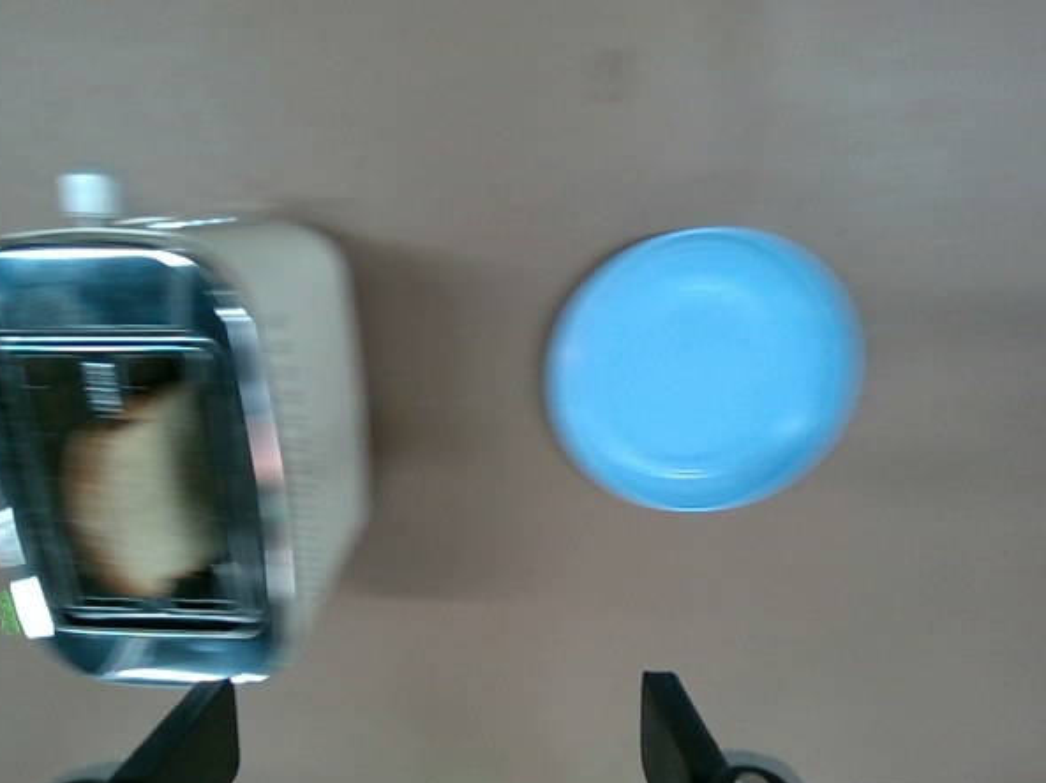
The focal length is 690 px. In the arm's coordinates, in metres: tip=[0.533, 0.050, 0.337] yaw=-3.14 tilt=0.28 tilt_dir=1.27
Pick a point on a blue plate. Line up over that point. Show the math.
Blue plate: pixel (704, 369)
Going straight down, the gripper lands at: (512, 350)
Gap right in the picture ≈ 0.135 m
Gap up in the picture ≈ -0.012 m
Picture right, in the arm's axes = (cos(yaw), sin(yaw)) = (cos(-3.14), sin(-3.14)) = (-1.000, -0.002)
Picture up, in the arm's axes = (-sin(yaw), cos(yaw)) = (0.002, -1.000)
Move = gap right × picture right + gap up × picture up = 0.135 × (-1.000, -0.002) + (-0.012) × (0.002, -1.000) = (-0.135, 0.012) m
Goal = tip + move = (0.533, 0.050) + (-0.135, 0.012) = (0.398, 0.062) m
Length of the move = √((-0.135)² + 0.012²) = 0.136 m
Lined up before moving (within 0.02 m)? 0.136 ≥ 0.02, so no
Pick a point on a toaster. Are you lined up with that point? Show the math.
Toaster: pixel (313, 443)
Going straight down, the gripper lands at: (512, 350)
Gap right in the picture ≈ -0.108 m
Gap up in the picture ≈ -0.024 m
Picture right, in the arm's axes = (cos(yaw), sin(yaw)) = (cos(-3.14), sin(-3.14)) = (-1.000, -0.002)
Picture up, in the arm's axes = (-sin(yaw), cos(yaw)) = (0.002, -1.000)
Move = gap right × picture right + gap up × picture up = -0.108 × (-1.000, -0.002) + (-0.024) × (0.002, -1.000) = (0.108, 0.024) m
Goal = tip + move = (0.533, 0.050) + (0.108, 0.024) = (0.641, 0.074) m
Length of the move = √(0.108² + 0.024²) = 0.111 m
Lined up (within 0.02 m)? 0.111 ≥ 0.02, so no
